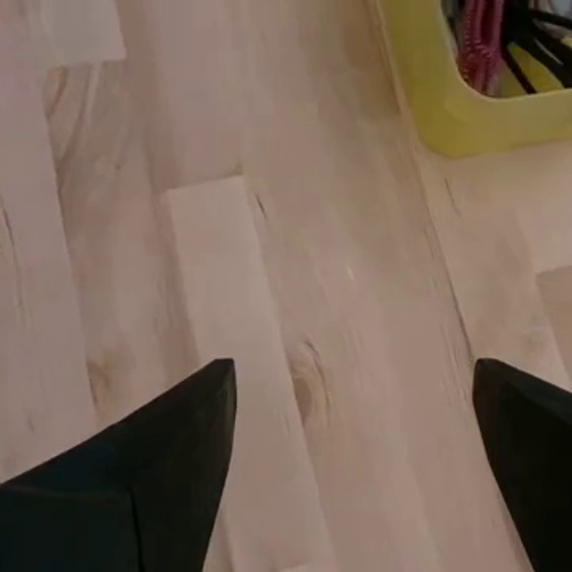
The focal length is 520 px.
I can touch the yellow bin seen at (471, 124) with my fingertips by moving 6 centimetres right, 4 centimetres up and 16 centimetres forward.
